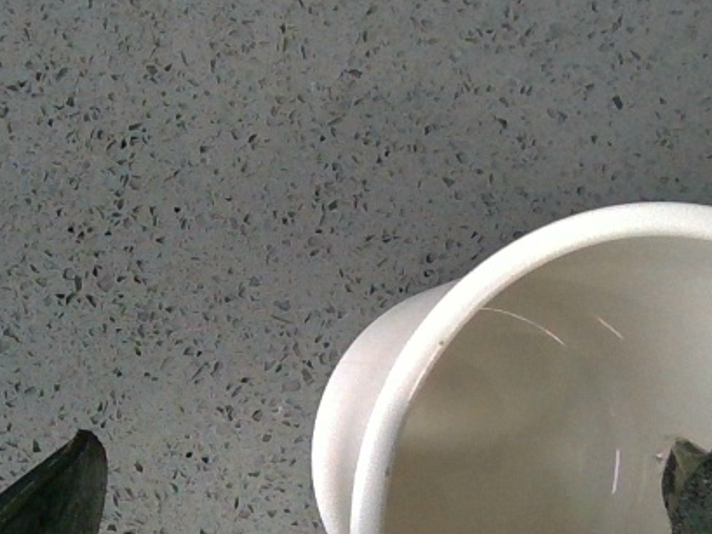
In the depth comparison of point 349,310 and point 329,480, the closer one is point 329,480.
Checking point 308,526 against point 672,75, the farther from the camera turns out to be point 672,75.
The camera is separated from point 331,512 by 146 mm.
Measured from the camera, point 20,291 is 161 mm away.
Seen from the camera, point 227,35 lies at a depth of 180 mm.
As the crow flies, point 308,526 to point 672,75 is 157 mm.
